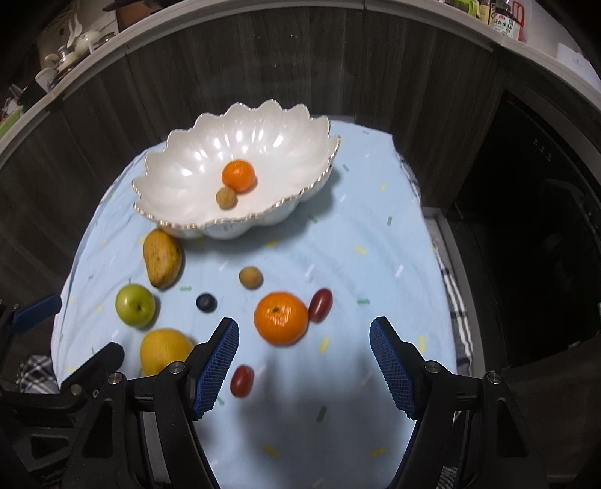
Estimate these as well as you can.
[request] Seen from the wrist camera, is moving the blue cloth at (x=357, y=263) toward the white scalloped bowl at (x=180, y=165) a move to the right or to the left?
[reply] left
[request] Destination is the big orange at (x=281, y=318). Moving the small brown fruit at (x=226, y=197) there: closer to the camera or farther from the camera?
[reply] closer
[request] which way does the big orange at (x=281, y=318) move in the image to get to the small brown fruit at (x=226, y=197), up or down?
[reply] up
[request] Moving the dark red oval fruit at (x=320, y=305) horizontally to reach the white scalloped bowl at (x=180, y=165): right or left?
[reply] left
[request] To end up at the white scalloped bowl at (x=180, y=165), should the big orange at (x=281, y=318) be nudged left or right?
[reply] left
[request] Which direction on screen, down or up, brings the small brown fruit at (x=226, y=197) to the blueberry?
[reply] down
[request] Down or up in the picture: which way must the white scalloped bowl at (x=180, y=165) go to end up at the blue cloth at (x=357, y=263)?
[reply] down
